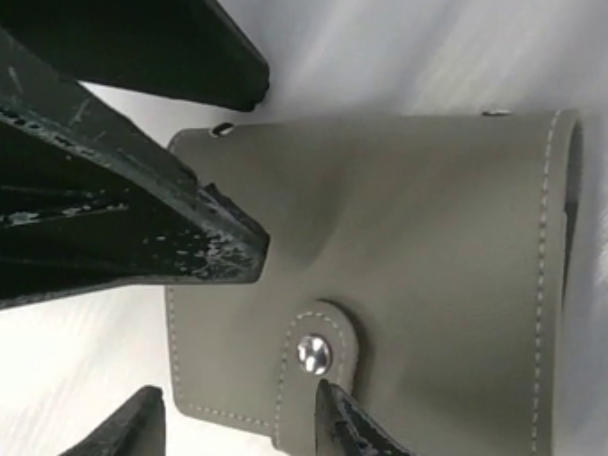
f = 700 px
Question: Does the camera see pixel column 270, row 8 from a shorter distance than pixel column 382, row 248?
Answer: no

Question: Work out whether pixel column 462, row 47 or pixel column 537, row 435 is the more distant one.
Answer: pixel column 462, row 47

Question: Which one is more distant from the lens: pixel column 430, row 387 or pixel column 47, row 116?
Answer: pixel column 430, row 387

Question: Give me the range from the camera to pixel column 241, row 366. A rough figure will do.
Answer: approximately 178mm

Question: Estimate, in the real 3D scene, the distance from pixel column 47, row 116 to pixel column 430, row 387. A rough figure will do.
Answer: approximately 94mm

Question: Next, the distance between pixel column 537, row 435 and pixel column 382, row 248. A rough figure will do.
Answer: approximately 50mm

